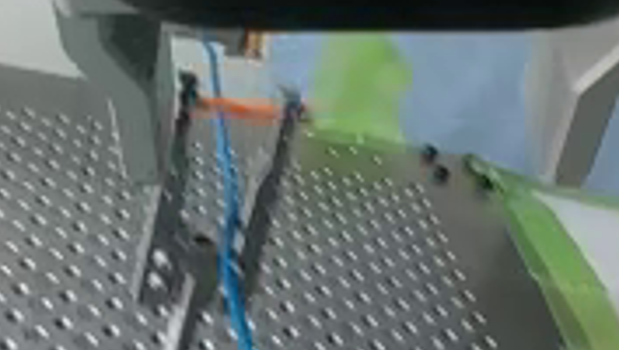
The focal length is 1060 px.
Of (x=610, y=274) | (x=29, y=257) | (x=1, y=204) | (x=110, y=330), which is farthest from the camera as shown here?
(x=610, y=274)

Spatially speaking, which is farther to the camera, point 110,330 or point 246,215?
point 110,330

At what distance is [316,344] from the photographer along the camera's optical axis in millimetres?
476

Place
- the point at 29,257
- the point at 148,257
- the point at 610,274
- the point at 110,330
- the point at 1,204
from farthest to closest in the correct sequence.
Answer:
the point at 610,274
the point at 1,204
the point at 29,257
the point at 110,330
the point at 148,257

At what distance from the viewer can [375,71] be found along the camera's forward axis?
726mm

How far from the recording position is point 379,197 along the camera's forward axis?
63.3cm

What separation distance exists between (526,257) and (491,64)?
311 mm

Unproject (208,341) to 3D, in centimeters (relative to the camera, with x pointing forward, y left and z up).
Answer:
(45.7, 4.4, -7.1)

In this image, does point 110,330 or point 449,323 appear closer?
point 110,330

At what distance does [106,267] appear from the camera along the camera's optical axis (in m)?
0.487

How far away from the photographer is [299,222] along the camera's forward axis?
0.578m

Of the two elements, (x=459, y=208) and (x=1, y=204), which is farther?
(x=459, y=208)

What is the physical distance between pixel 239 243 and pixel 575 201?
485 millimetres

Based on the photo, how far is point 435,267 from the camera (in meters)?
0.572

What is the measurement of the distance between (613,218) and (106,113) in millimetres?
335

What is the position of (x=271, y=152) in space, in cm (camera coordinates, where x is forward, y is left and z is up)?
(27.3, 1.0, 0.6)

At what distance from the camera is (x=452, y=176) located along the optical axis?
0.692 m

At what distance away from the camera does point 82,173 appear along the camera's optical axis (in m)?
0.562

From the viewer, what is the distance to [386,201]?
63.3 cm

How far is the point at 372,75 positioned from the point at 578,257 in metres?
0.188

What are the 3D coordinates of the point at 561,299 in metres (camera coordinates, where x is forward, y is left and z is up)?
(0.578, -0.134, -0.066)

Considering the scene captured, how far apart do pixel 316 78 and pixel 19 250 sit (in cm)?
29.7

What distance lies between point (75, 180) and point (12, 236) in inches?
2.80
